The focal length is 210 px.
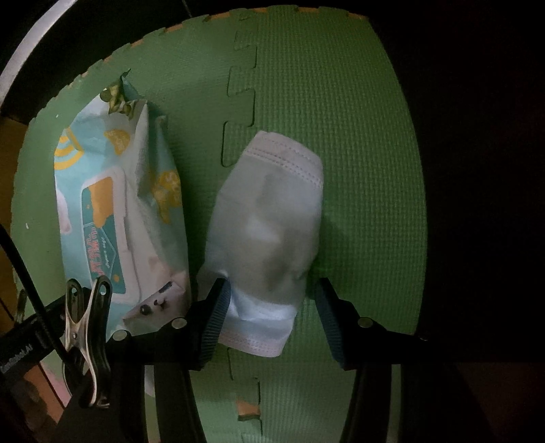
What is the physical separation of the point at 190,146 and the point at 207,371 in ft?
0.509

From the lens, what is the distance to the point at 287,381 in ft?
0.378

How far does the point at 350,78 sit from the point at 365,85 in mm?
12

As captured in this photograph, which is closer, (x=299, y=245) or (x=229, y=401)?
(x=299, y=245)

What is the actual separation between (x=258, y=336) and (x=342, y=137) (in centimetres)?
12.5

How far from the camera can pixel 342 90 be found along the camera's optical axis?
114mm

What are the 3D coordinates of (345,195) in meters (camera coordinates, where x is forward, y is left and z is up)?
(0.113, -0.041, 0.019)

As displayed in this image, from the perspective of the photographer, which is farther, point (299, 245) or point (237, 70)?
point (237, 70)

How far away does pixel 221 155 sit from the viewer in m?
0.120

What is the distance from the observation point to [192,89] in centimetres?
12.4

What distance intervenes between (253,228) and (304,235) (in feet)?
0.077

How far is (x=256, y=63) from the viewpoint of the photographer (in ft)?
0.395

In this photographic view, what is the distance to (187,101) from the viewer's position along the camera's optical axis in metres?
0.123

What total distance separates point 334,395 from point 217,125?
0.207 meters

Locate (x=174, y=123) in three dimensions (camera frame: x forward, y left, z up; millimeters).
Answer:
(123, 70, 75)

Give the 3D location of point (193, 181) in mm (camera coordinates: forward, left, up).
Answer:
(121, 49, 29)

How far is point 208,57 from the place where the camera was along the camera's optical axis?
4.88 inches

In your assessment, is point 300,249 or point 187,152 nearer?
point 300,249

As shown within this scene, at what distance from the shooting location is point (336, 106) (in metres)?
0.115

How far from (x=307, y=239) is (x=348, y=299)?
47 mm

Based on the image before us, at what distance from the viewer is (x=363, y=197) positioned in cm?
11.2
